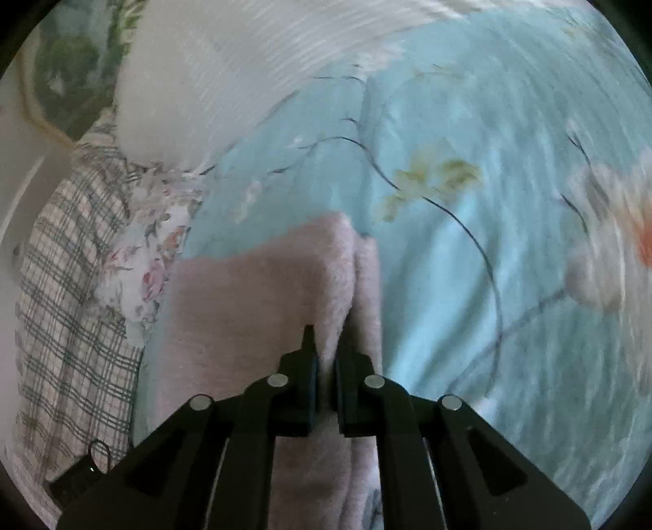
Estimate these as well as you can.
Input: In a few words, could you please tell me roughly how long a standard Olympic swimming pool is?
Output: 50 metres long
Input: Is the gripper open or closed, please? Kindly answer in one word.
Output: Closed
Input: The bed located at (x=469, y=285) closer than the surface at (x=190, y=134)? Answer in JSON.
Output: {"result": true}
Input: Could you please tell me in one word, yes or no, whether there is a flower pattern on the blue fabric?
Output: Yes
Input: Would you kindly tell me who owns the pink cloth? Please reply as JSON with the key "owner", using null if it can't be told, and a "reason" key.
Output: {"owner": null, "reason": "The photo can't show who owns the cloth."}
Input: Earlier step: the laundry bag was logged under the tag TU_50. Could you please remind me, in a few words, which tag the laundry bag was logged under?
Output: The tag TU_50
